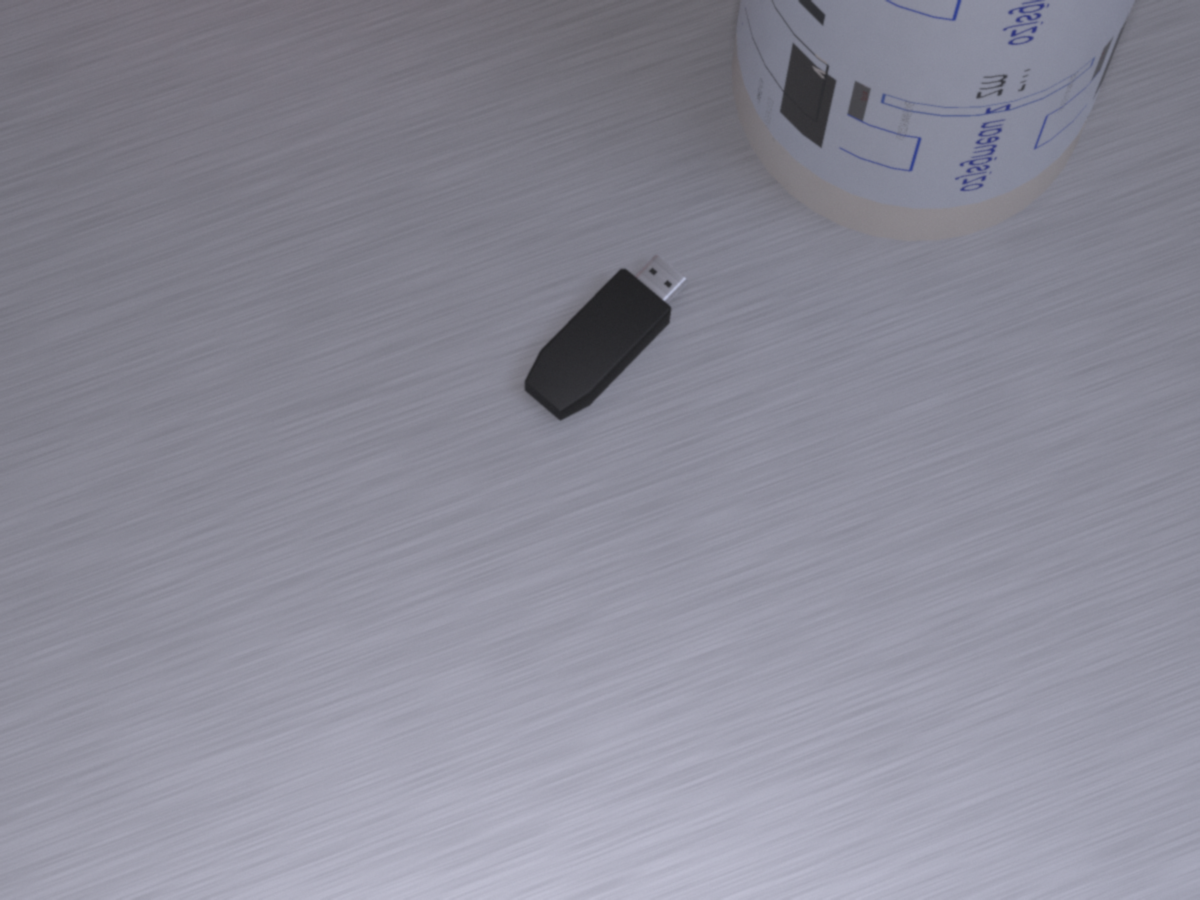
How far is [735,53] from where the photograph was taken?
60.0cm

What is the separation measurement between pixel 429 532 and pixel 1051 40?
0.14 meters

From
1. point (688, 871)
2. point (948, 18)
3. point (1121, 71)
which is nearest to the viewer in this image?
point (948, 18)

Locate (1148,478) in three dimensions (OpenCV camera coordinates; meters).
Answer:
(0.100, 0.005, 0.583)

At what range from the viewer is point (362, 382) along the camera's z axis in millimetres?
585

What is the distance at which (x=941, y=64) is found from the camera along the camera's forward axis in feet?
1.74

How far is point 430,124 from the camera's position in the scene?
0.60m

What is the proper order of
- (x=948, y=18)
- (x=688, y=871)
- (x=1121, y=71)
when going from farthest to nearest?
(x=1121, y=71) > (x=688, y=871) > (x=948, y=18)

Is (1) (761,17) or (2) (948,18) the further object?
(1) (761,17)

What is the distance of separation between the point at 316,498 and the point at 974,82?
0.14 m

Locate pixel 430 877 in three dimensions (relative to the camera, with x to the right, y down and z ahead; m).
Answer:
(-0.029, 0.074, 0.555)

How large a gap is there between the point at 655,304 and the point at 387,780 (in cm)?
10.0

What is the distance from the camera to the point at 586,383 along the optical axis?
0.58m

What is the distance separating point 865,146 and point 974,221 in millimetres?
38

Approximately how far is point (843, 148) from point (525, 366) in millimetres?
71

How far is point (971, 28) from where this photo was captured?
517mm

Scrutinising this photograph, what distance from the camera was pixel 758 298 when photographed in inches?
23.36

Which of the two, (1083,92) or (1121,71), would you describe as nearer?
(1083,92)

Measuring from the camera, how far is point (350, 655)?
0.57 meters

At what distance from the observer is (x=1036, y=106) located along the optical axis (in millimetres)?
551

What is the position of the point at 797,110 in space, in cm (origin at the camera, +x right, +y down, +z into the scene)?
(3.5, -6.1, 57.0)

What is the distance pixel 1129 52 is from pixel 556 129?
11.1 centimetres
